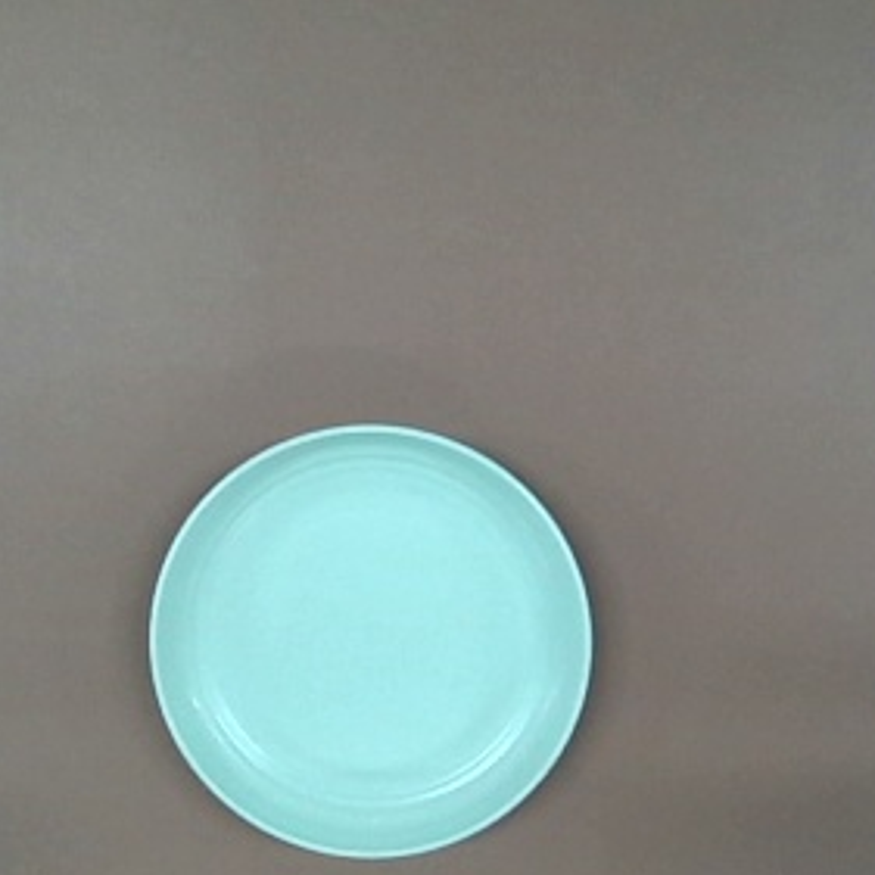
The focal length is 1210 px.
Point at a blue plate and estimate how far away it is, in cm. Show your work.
Location: (372, 605)
Endpoints: (151, 643), (590, 643)
Size in the image = 590 - 151 = 439 px
Real size ≈ 19.9 cm
Distance = focal length × real size / size in the image = 1210 × 19.9 / 439 = 54.8 cm
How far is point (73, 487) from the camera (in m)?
0.561
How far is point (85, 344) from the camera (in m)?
0.552
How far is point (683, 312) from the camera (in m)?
0.544
